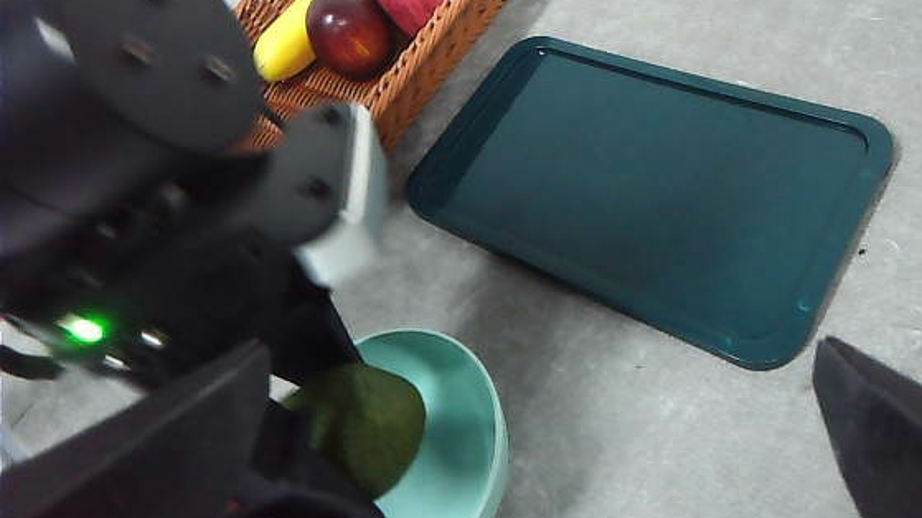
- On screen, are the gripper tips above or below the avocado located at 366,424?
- Above
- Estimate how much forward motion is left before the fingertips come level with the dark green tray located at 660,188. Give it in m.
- 0.302 meters
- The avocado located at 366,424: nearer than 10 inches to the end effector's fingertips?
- Yes
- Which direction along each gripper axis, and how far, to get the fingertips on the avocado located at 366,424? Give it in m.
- Left by 0.063 meters, down by 0.105 meters and forward by 0.114 meters
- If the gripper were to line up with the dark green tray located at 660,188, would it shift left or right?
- Right
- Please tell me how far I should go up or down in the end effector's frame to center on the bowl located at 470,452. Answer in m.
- Down by 0.181 meters
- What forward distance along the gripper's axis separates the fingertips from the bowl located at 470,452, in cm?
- 18.7 centimeters
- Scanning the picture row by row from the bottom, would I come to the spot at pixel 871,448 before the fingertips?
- Yes
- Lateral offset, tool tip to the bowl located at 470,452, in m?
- Left by 0.035 meters
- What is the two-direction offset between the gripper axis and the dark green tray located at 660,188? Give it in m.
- Right by 0.070 meters and down by 0.089 meters
